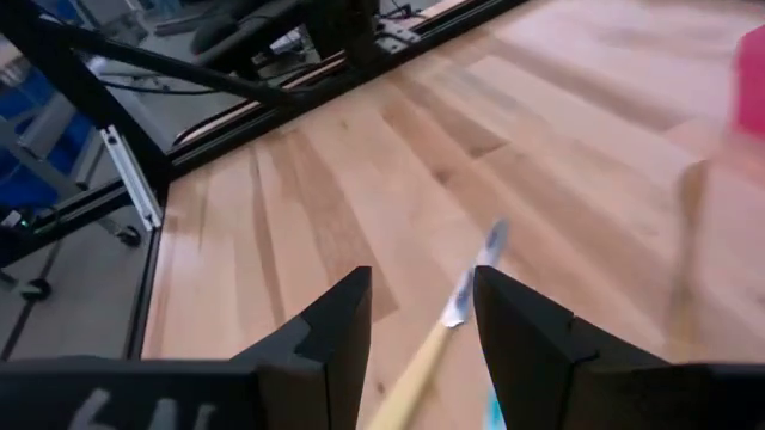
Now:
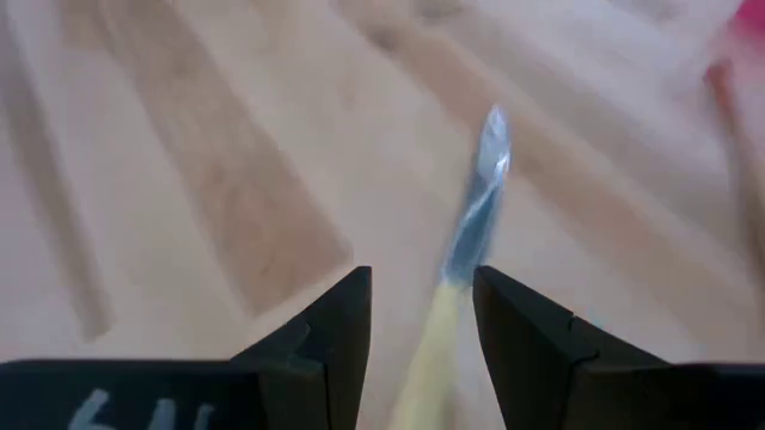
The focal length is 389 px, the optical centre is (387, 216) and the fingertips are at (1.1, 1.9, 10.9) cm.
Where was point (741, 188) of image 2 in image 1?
[678, 274]
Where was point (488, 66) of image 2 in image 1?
[506, 185]
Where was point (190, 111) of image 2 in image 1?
[331, 232]
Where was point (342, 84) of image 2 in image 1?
[412, 208]
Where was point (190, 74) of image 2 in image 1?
[335, 210]
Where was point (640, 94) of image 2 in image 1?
[618, 198]
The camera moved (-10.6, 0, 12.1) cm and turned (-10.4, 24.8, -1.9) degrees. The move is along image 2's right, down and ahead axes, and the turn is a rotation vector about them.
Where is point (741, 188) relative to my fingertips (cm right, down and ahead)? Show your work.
Same point in image 1: (678, 274)
Lens distortion: small
Without the rotation = (678, 274) rotated by (10.4, -24.8, 1.9) degrees = (467, 203)
Shift in x = 467 - 741 = -274 px
Pixels from centre = 467 - 387 = 80 px
Depth = (focal length × move right - pixels from centre × move ahead) / shift = (389 × (-10.6) - 80 × 12.1) / (-274) = (-4123.4 - 968) / (-274) = -5091.4 / (-274) = 18.6 cm
Right of the camera ≈ 17.2 cm
Down from the camera ≈ -1.4 cm
Offset = (right, down, depth) - fingertips = (17.2, -1.4, 18.6) - (1.1, 1.9, 10.9) = (16.1, -3.3, 7.7) cm
Would closing now pinch that exact spot? no
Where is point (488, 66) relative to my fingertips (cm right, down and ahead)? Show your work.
Same point in image 1: (506, 185)
Lens distortion: small
Without the rotation = (506, 185) rotated by (10.4, -24.8, 1.9) degrees = (336, 115)
Shift in x = 336 - 488 = -152 px
Pixels from centre = 336 - 387 = -51 px
Depth = (focal length × move right - pixels from centre × move ahead) / shift = (389 × (-10.6) - (-51) × 12.1) / (-152) = (-4123.4 - (-617.1)) / (-152) = -3506.3 / (-152) = 23.1 cm
Right of the camera = (x - centre x) × depth / focal length = (488 - 387) × 23.1 / 389 = 6.0 cm
Down from the camera = (y - centre y) × depth / focal length = (66 - 216) × 23.1 / 389 = -8.9 cm
Offset = (right, down, depth) - fingertips = (6.0, -8.9, 23.1) - (1.1, 1.9, 10.9) = (4.9, -10.8, 12.2) cm
Would closing now pinch that exact spot? no
